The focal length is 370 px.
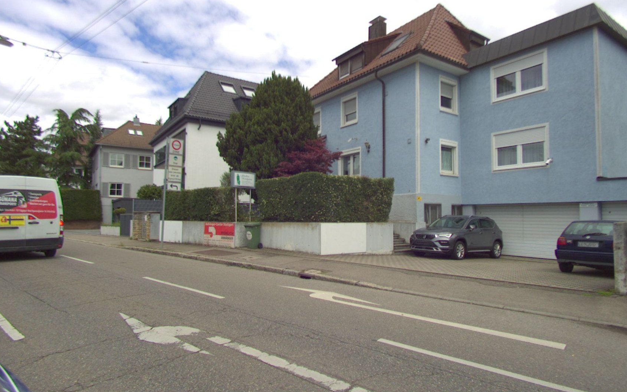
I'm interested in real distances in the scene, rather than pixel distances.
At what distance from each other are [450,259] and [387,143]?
7564mm

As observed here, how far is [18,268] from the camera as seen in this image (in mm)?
8014

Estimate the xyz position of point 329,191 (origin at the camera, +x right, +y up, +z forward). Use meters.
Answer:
(0.52, 0.14, 12.10)

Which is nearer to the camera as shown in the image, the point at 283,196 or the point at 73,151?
the point at 283,196

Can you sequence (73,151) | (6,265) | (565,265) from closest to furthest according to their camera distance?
(6,265), (565,265), (73,151)

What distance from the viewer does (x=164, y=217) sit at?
14.3 metres

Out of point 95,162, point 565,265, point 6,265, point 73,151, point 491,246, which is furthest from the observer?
point 95,162

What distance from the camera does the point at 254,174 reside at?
46.9 ft

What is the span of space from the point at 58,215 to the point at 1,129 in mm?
43481

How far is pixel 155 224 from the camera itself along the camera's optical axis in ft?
57.6

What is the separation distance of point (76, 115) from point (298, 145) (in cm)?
3307

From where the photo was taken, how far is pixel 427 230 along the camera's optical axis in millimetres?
13090

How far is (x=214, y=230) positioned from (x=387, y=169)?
779 cm

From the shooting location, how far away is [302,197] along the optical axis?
1240 centimetres

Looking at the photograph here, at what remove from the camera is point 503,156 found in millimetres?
15590

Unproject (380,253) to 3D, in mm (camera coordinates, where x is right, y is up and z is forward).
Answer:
(1988, -1653, 11078)

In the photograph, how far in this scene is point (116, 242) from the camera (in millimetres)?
15842

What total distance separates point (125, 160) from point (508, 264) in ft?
123

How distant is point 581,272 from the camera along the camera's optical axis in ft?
25.7

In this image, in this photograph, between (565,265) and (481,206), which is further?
(481,206)

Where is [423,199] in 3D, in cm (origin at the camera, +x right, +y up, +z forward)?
(445, -15, 1503)

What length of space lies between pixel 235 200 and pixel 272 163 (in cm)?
202

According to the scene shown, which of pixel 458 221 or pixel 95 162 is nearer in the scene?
pixel 458 221
